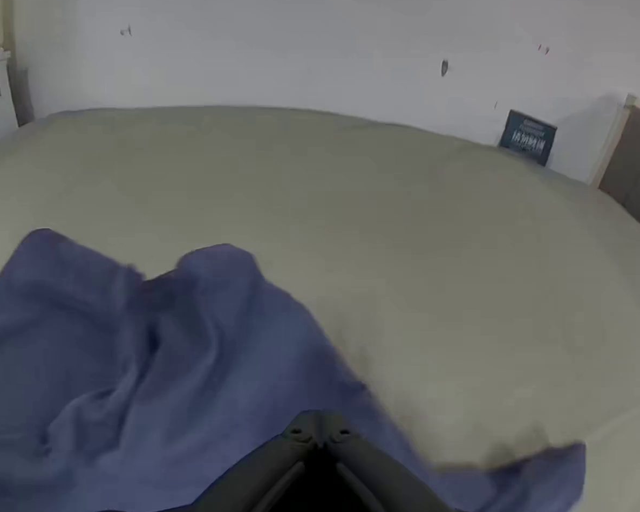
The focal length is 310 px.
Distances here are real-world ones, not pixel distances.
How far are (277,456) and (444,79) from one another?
35.12 inches

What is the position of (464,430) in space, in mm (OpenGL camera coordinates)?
(96, -114, -165)

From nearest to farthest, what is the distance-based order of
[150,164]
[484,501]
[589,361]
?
[484,501]
[589,361]
[150,164]

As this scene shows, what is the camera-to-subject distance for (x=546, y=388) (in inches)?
7.44

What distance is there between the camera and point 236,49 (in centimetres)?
71.9

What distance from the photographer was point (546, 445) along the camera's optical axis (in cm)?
15.3

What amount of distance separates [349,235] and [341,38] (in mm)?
662

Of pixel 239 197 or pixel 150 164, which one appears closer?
pixel 239 197

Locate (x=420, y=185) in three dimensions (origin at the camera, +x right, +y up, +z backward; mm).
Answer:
(146, 105, -429)

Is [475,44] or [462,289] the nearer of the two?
[462,289]

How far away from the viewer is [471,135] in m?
0.777

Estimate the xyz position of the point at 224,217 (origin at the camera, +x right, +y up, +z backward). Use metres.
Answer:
(-0.101, 0.041, -0.312)

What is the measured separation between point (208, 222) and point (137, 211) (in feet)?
0.304

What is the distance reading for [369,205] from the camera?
1.186 ft

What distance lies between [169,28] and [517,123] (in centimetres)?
105.1

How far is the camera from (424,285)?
266mm

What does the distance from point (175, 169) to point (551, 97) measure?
96.3 cm

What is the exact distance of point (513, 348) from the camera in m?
0.218

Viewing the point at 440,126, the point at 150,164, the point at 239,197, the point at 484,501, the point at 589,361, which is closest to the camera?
the point at 484,501

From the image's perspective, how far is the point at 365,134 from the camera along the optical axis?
0.604 metres

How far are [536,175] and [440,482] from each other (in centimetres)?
73.3

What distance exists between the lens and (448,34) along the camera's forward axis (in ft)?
2.033

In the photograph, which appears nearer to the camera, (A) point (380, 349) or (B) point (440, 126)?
(A) point (380, 349)
